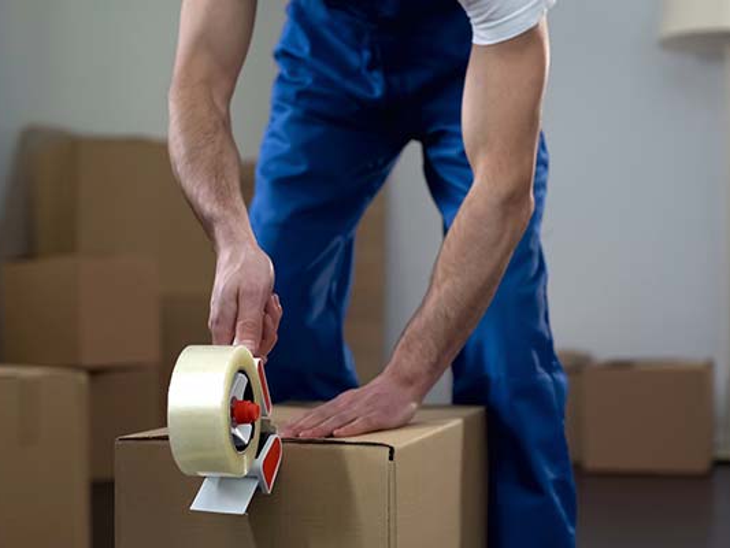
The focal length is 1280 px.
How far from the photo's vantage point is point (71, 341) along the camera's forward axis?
3.15m

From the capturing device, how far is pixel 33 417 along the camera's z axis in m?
2.28

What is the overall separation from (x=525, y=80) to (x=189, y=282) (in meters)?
2.30

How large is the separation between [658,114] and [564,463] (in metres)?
2.76

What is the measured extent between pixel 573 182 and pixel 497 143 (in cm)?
284

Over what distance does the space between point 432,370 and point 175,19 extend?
109 inches

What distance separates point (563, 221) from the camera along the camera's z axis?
4238 mm

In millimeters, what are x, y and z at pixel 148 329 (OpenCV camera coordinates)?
(-557, 143, 3277)

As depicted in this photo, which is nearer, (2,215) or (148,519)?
(148,519)

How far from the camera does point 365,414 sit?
126cm

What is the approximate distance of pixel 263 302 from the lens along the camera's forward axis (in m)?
1.27

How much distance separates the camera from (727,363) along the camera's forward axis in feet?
13.3

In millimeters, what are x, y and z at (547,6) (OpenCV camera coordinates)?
(205, -301, 1435)

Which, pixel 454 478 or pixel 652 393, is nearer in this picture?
pixel 454 478

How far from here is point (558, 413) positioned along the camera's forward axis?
1.59 meters

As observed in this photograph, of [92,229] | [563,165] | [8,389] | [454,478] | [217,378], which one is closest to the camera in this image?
[217,378]

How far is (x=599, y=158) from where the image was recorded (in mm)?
4204

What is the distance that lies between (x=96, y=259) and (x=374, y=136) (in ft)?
5.29

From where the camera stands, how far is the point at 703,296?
4165mm

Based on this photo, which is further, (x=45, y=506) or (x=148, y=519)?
(x=45, y=506)

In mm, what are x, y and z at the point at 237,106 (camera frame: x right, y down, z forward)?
(-415, -546, 4148)

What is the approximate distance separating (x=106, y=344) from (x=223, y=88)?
5.77 feet

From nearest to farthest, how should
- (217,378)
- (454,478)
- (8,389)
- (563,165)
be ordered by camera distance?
1. (217,378)
2. (454,478)
3. (8,389)
4. (563,165)
